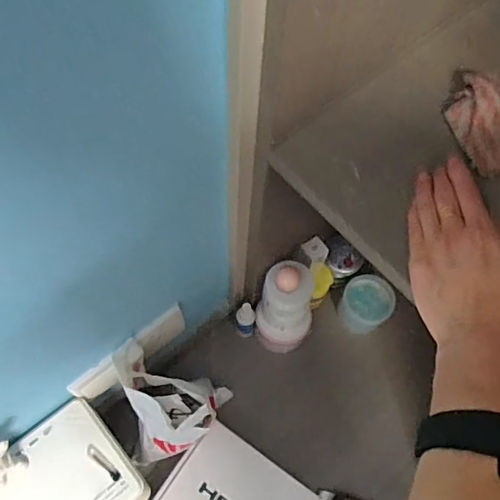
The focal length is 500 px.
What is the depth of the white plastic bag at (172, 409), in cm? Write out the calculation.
Opposite edges: (111, 358), (216, 413)
Physical span ≈ 16.1 cm
Span in the image = sqrt((216 - 111)^2 + (413 - 358)^2) = 119 px
Distance = focal length * physical span / span in the image = 500 * 16.1 / 119 = 67.6 cm
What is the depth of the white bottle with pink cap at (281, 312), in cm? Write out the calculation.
Opposite edges: (287, 260), (282, 353)
Physical span ≈ 13.6 cm
Span in the image = sqrt((287 - 282)^2 + (353 - 260)^2) = 93 px
Distance = focal length * physical span / span in the image = 500 * 13.6 / 93 = 73.1 cm
